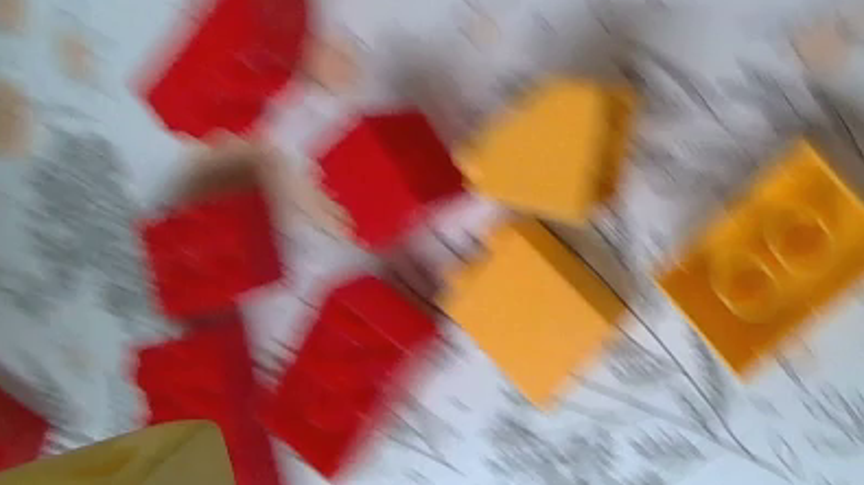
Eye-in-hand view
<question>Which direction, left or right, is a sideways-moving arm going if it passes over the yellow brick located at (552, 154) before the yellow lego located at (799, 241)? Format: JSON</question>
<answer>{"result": "right"}</answer>
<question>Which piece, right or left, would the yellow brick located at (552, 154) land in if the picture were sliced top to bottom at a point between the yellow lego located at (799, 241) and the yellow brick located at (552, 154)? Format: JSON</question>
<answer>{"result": "left"}</answer>
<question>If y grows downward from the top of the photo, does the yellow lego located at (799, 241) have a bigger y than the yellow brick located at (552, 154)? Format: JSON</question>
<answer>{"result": "yes"}</answer>
